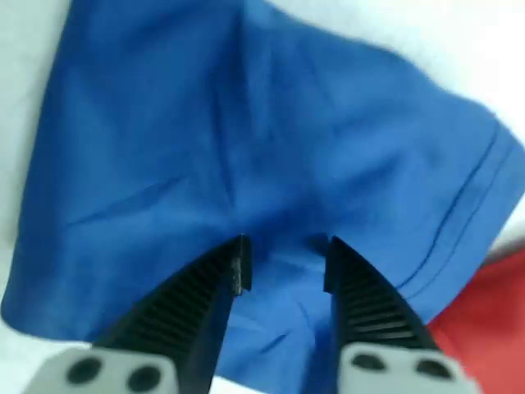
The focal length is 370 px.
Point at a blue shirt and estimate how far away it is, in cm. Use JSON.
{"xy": [245, 139], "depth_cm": 14.2}
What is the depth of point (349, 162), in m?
0.14
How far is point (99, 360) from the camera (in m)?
0.07
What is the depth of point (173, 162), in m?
0.14
